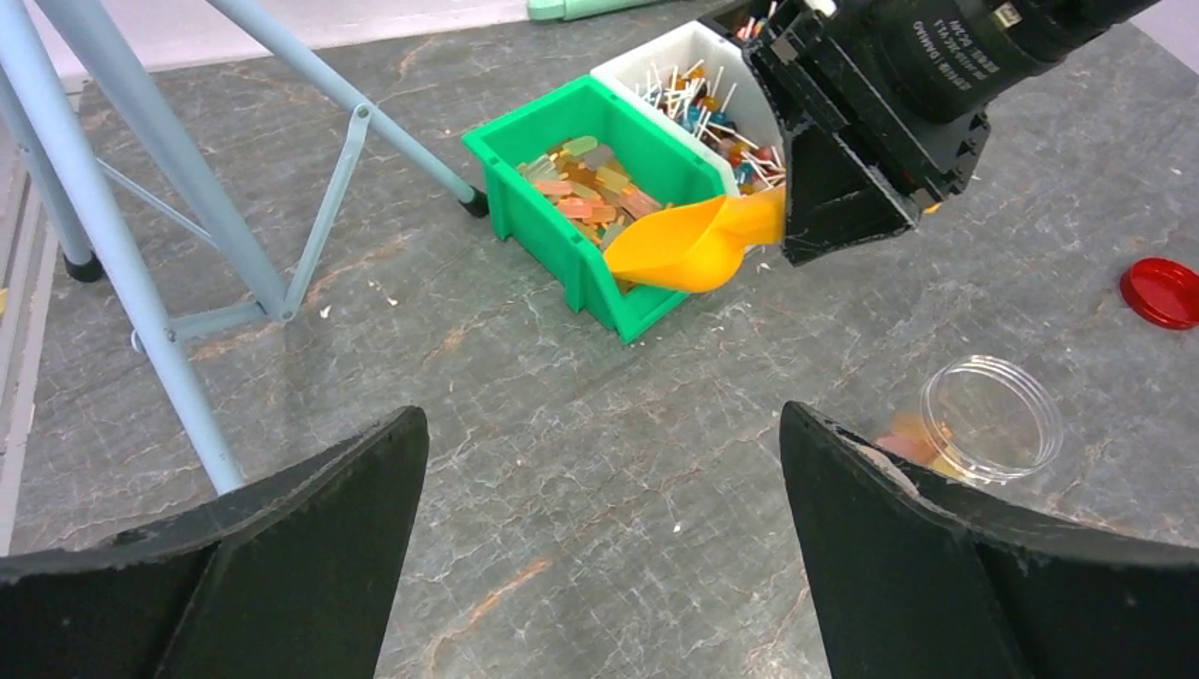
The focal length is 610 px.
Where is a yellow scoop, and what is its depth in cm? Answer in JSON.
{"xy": [676, 251], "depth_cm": 35.5}
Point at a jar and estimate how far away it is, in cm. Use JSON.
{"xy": [976, 427], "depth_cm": 42.0}
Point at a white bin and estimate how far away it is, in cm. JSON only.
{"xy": [689, 45], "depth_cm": 51.9}
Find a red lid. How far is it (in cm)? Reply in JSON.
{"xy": [1160, 283], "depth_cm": 48.8}
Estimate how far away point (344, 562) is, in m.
0.100
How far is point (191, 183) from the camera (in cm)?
30.0
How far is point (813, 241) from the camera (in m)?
0.300
